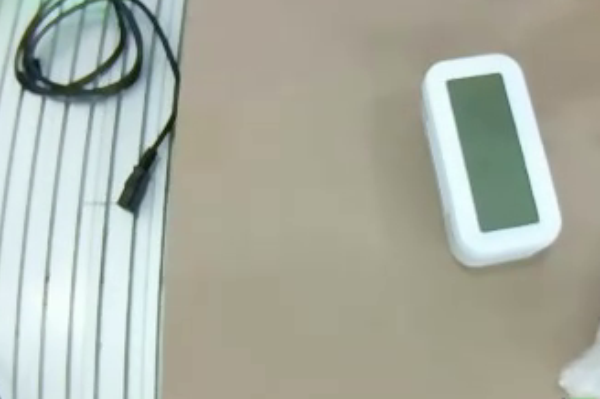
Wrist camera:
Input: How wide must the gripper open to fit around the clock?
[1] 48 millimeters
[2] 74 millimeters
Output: 2
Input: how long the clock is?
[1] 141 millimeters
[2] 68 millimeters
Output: 1
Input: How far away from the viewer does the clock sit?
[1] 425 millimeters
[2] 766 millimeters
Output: 1
